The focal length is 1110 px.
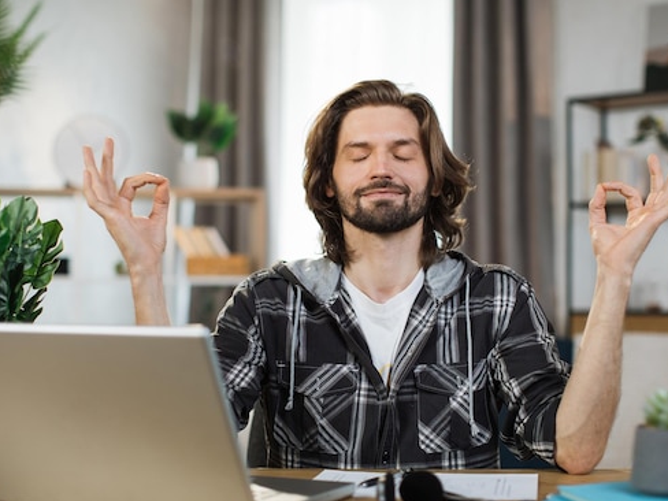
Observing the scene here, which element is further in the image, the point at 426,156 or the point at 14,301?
the point at 426,156

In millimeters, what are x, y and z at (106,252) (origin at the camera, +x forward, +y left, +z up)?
(5239, 1071, -10)

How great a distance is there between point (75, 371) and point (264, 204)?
3.82 metres

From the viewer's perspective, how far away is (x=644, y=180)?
4256 millimetres

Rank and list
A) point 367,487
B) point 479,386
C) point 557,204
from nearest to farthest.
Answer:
point 367,487 < point 479,386 < point 557,204

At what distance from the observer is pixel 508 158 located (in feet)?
15.3

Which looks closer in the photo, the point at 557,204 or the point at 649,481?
the point at 649,481

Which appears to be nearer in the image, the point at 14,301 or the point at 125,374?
the point at 125,374

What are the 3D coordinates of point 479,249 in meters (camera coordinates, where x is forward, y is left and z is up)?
(4.69, -0.62, 0.00)

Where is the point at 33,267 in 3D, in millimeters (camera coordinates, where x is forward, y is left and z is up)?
(1632, 440, -25)

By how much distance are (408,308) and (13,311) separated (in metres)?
0.76

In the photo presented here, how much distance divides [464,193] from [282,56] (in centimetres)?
331

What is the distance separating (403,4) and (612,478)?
153 inches

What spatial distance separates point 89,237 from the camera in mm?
5179

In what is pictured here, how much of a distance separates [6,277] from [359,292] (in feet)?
2.39

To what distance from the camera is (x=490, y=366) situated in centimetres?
200

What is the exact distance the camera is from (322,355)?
2.01 metres

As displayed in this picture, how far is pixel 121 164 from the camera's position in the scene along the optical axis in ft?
16.2

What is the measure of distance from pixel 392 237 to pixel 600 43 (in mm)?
2890

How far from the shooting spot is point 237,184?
5.42 meters

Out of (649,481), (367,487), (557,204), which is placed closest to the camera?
(649,481)

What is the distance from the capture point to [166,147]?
557 cm

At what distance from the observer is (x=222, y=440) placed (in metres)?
1.13
